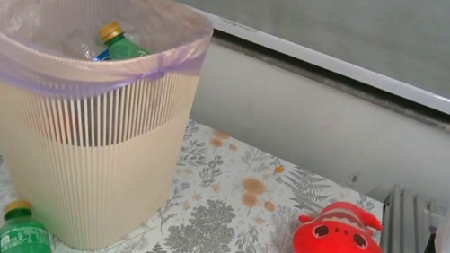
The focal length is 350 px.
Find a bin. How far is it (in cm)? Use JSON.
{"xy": [83, 149], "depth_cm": 38.4}
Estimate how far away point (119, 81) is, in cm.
33.6
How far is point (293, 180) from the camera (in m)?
0.73
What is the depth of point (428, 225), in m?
0.71
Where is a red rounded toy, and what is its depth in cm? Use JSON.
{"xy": [336, 244], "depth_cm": 49.5}
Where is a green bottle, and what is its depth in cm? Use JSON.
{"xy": [21, 244], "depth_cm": 42.0}
